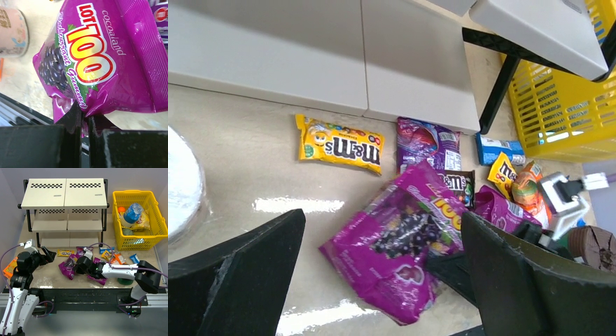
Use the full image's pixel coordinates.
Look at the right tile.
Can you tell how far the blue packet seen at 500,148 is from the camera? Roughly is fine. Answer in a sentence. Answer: Along the camera's viewing axis, the blue packet seen at 500,148 is 530 mm out.
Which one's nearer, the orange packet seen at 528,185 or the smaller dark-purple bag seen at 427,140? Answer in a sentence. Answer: Between the orange packet seen at 528,185 and the smaller dark-purple bag seen at 427,140, the one more in the foreground is the smaller dark-purple bag.
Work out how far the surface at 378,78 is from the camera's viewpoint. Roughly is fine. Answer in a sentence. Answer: Seen from the camera, the surface at 378,78 lies at a depth of 407 mm.
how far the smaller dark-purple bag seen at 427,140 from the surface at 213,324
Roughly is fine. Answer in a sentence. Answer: The distance separating the smaller dark-purple bag seen at 427,140 and the surface at 213,324 is roughly 370 mm.
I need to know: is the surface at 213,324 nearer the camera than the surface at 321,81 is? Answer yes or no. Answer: yes
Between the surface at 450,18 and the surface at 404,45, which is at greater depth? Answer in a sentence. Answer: Ranking the surface at 450,18 and the surface at 404,45 by depth, the farther comes out as the surface at 450,18.
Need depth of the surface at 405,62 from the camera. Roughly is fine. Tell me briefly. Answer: The surface at 405,62 is at a depth of 445 mm.
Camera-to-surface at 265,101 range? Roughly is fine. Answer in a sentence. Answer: Relative to the camera, the surface at 265,101 sits at a depth of 335 mm.
